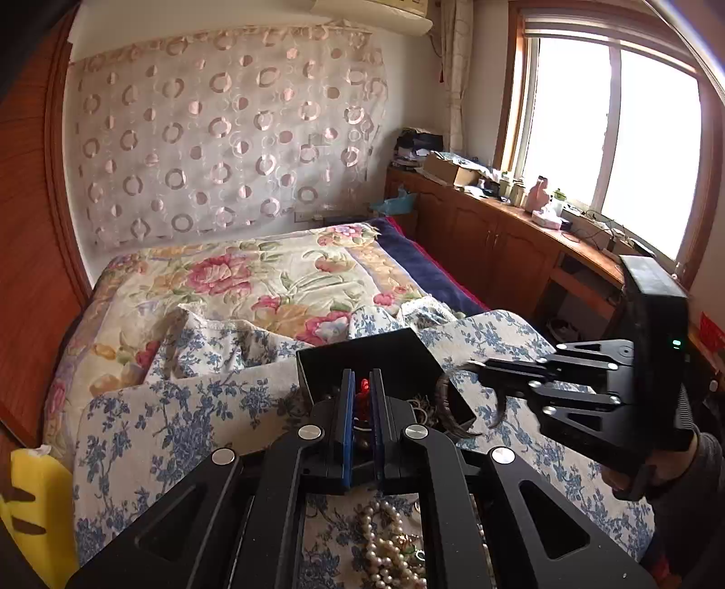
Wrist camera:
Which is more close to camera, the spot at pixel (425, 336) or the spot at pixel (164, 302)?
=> the spot at pixel (425, 336)
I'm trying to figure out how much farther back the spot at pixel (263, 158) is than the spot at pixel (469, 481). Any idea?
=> about 1563 millimetres
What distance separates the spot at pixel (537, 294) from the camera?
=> about 1203 millimetres
